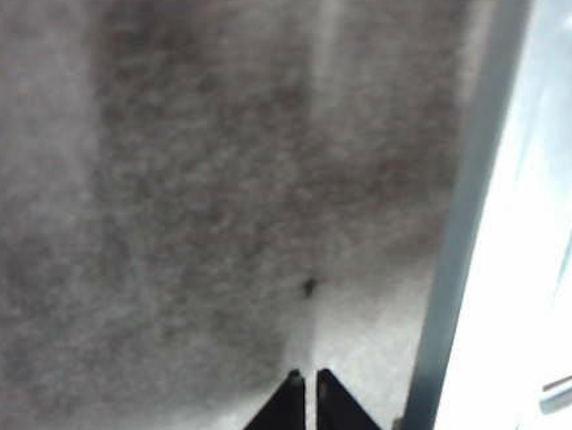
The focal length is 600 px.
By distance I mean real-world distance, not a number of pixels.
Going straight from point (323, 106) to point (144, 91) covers 3 cm.
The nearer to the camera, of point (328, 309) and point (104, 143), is point (104, 143).
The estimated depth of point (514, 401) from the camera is 10 cm.
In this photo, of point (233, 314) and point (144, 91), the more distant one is point (233, 314).
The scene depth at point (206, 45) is 10 cm.
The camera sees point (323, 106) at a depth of 11 cm.
